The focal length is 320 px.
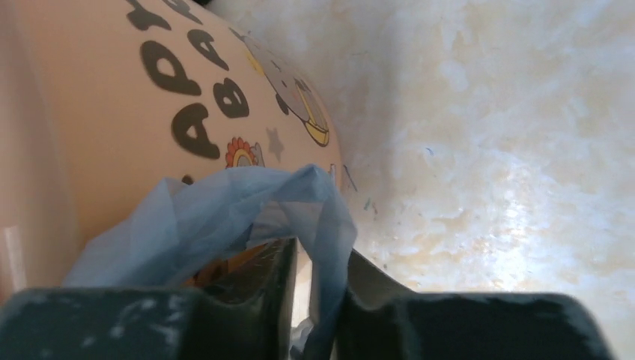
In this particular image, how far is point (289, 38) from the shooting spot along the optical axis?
27.7cm

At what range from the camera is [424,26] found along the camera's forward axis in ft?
0.784

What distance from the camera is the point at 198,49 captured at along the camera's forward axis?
122 mm

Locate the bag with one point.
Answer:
(329, 240)

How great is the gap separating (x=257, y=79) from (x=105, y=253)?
4.17 inches

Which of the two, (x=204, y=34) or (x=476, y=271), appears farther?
(x=476, y=271)

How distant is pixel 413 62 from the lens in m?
0.245

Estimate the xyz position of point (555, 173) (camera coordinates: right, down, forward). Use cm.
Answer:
(16.3, -0.6, 22.0)

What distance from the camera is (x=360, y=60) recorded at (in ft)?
0.848

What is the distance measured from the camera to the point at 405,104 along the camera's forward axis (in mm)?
250

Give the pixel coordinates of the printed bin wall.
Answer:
(112, 112)

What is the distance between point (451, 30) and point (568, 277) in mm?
194

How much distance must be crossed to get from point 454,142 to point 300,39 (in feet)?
0.498

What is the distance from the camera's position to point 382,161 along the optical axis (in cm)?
26.1

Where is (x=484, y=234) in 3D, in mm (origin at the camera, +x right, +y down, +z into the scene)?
(125, 39, 240)

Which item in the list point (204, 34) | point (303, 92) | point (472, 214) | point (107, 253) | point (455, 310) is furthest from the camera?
point (472, 214)

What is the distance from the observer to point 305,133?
7.22 inches

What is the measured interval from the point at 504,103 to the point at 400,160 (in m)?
0.082

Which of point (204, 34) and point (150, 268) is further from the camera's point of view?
point (204, 34)
